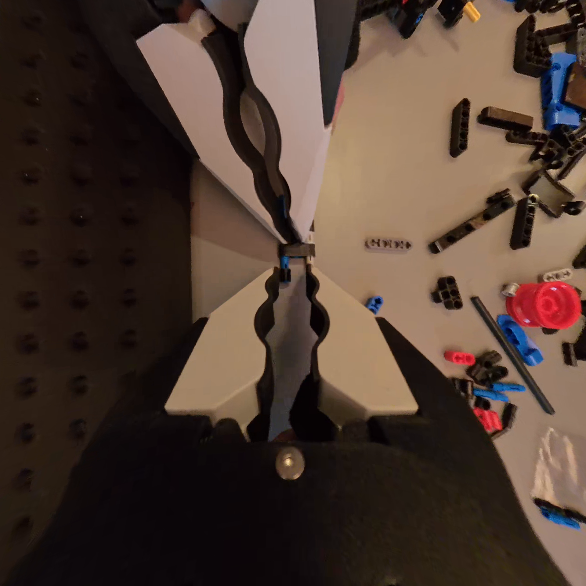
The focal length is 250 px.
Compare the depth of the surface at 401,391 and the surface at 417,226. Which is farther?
The surface at 417,226 lies farther out.
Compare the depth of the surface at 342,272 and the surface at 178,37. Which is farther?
The surface at 342,272 lies farther out.
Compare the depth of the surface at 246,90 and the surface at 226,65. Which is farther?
The surface at 246,90 lies farther out.
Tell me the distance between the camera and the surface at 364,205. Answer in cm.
I'd estimate 16.8 cm.
